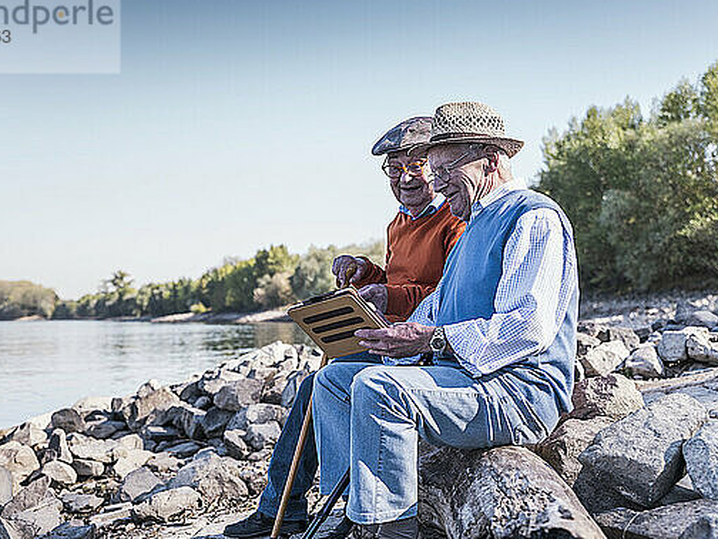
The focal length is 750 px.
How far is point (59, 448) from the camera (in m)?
6.422
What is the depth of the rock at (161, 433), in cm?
725.4
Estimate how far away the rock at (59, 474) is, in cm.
596.1
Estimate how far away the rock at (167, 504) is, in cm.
421.5
